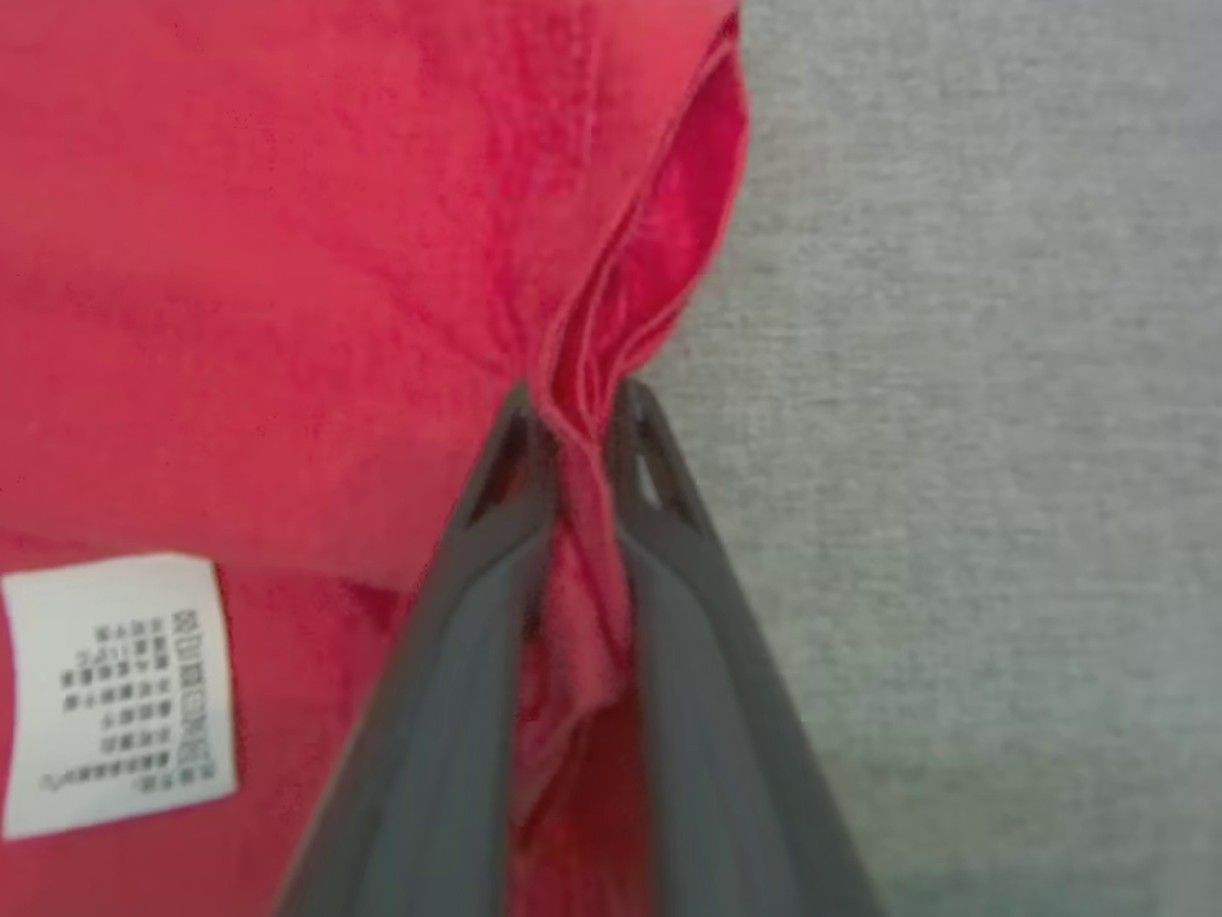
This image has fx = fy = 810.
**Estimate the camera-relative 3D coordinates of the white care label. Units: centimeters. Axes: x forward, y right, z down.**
(10.2, -6.1, 4.4)

